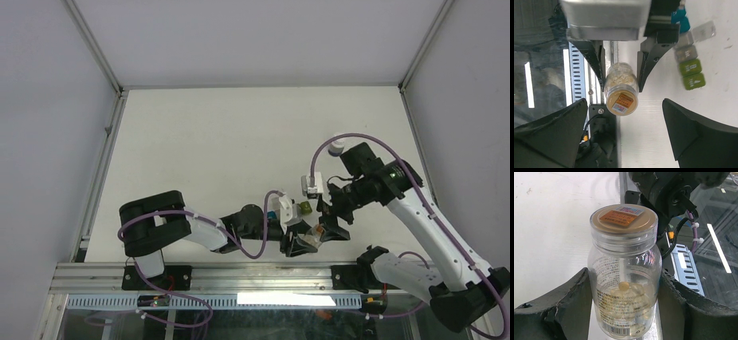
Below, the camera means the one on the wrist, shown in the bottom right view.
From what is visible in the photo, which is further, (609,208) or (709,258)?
(709,258)

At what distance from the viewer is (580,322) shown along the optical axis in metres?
0.103

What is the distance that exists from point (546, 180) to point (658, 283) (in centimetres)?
32.5

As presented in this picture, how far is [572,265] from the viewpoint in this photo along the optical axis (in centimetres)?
25.6

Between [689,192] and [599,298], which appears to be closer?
[599,298]

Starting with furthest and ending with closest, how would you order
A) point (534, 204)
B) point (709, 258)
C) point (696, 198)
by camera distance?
point (696, 198) > point (709, 258) > point (534, 204)

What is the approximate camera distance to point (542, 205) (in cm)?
30.6

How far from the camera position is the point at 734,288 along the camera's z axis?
30.7 cm

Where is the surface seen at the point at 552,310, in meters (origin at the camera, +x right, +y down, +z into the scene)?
(-0.027, 0.020, 0.067)

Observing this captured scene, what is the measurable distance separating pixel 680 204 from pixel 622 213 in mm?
148

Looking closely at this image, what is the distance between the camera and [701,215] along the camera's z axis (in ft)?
1.318

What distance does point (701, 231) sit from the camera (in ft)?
1.212

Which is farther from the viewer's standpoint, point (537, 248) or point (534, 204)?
point (534, 204)

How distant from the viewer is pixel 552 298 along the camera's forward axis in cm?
8.4

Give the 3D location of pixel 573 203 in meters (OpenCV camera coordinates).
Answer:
(-0.096, -0.096, 0.327)

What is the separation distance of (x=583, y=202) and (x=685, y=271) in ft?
0.724

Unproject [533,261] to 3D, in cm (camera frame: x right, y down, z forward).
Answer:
(-12.6, 0.8, 24.6)

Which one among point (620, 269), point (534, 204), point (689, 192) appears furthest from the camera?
point (534, 204)

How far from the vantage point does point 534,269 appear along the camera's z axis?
240mm

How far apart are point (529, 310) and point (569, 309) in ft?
0.072

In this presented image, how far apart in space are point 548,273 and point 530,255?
39mm

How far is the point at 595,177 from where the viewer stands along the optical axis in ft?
1.263

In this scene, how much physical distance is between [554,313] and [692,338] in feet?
0.168
